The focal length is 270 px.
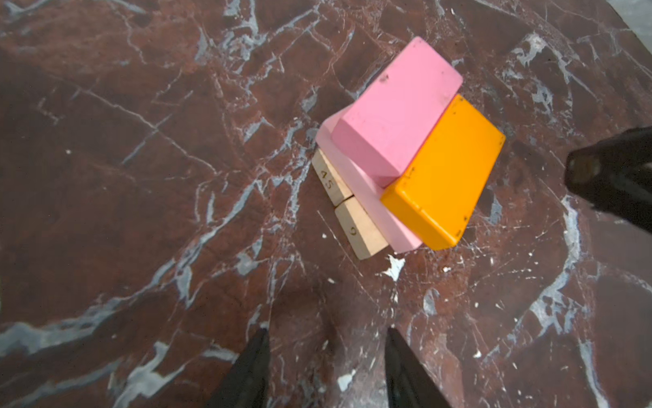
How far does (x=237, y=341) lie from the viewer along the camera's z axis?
0.353 feet

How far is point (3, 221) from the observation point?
9.6cm

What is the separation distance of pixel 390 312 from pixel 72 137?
5.94 inches

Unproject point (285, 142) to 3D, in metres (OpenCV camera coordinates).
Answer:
(-0.020, -0.029, 0.135)

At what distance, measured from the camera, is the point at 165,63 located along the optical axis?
128 mm

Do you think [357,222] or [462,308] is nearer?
[357,222]

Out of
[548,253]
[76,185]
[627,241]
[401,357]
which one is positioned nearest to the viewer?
[401,357]

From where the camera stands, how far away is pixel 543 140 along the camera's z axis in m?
0.195

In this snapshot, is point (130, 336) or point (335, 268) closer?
point (130, 336)

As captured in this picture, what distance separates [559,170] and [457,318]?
13.5cm

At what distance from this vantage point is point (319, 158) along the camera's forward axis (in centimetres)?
12.6

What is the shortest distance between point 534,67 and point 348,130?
0.219 meters

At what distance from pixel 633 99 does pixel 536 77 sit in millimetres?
125

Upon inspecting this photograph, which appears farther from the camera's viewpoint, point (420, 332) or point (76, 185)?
point (420, 332)

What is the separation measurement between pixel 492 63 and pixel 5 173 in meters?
0.281

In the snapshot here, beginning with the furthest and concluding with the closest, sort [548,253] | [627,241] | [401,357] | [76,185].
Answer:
[627,241] > [548,253] > [76,185] > [401,357]

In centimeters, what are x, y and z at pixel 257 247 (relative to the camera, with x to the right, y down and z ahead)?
(-3.0, 1.7, 11.8)

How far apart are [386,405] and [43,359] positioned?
0.403 ft

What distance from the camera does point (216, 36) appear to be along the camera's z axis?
13.9 cm

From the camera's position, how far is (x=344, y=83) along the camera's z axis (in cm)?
15.6

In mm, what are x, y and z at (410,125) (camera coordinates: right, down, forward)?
(32, -28, 103)

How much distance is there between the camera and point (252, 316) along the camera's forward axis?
11.1 centimetres

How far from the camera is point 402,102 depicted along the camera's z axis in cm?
10.4
